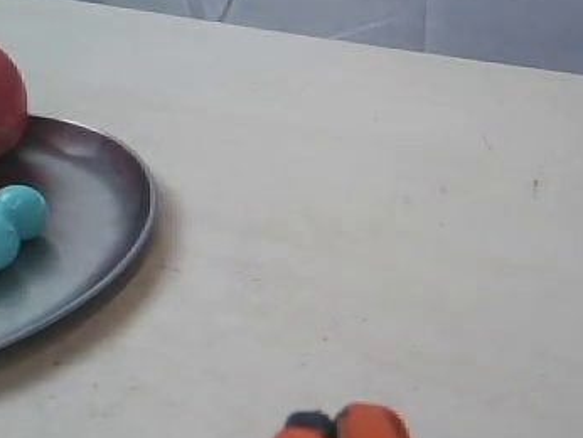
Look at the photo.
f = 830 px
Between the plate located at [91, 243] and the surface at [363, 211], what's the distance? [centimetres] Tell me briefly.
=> ~15.5cm
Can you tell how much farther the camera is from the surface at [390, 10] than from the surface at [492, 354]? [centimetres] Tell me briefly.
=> 43.8cm more distance.
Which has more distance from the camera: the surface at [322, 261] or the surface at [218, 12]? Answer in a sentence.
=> I think the surface at [218, 12].
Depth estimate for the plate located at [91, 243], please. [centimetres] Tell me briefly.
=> Roughly 46.5cm from the viewpoint.
